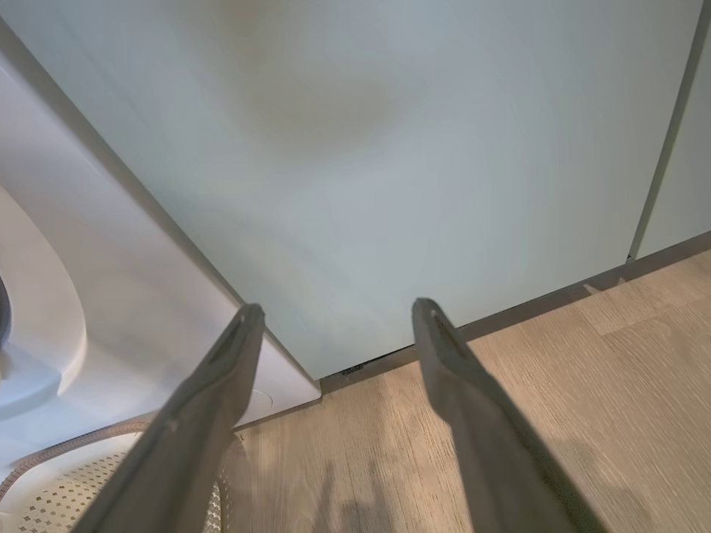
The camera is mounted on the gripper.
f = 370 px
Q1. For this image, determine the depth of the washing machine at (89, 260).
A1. Somewhere near 28 centimeters.

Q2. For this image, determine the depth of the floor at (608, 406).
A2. Somewhere near 44 centimeters.

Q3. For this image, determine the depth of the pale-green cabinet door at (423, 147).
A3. Somewhere near 28 centimeters.

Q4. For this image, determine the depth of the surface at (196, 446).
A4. Somewhere near 7 centimeters.

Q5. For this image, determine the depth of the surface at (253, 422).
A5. Somewhere near 56 centimeters.

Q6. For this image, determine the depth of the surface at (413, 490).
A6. Somewhere near 44 centimeters.

